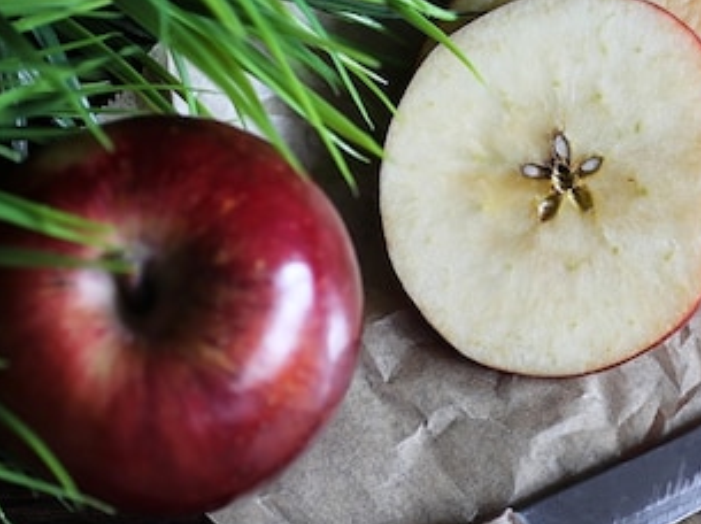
The range from the camera to the stack of apple slices at column 692, row 35 is 527 mm.
From the viewpoint of this photo, the whole red apple at column 171, row 313 is 471 mm away.
In this image, the depth of the apple slice at column 564, row 182 is roughly 533 mm.
